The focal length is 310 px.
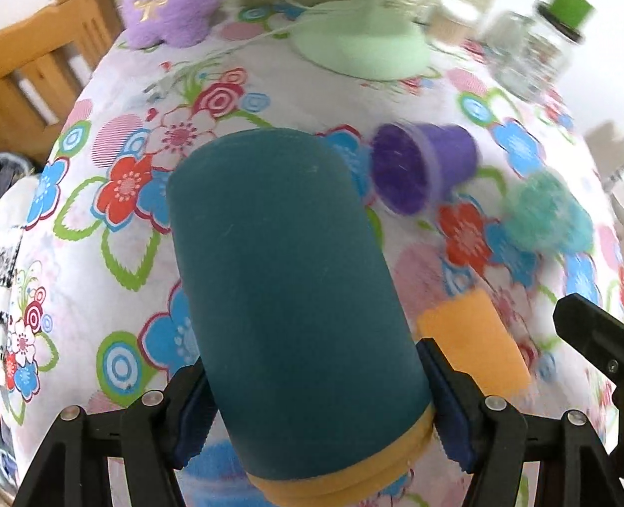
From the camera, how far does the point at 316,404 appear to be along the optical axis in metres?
0.064

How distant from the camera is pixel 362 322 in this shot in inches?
2.97

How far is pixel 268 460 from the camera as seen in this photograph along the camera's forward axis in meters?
0.064

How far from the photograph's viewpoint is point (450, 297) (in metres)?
0.222

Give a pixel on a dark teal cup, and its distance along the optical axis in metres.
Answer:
(290,299), 0.071 metres

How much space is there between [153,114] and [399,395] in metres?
0.320

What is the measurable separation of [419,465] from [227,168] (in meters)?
0.232

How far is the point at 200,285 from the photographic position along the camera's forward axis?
77mm

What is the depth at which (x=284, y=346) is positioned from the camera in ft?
0.223

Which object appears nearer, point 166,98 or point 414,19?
point 166,98

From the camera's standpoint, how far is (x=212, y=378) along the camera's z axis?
3.00 inches

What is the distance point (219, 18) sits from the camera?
1.056 feet

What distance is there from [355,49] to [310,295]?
319mm

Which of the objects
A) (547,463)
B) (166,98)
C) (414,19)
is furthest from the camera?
(414,19)

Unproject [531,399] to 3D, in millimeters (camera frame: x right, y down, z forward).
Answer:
(193, 129, 197)

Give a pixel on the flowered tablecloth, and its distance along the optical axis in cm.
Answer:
(130, 289), 20.8 cm

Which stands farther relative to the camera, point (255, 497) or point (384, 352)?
point (255, 497)

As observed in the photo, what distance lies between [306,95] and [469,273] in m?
0.225

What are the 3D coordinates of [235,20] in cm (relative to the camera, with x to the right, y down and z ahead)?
(-10.7, -31.8, 32.0)
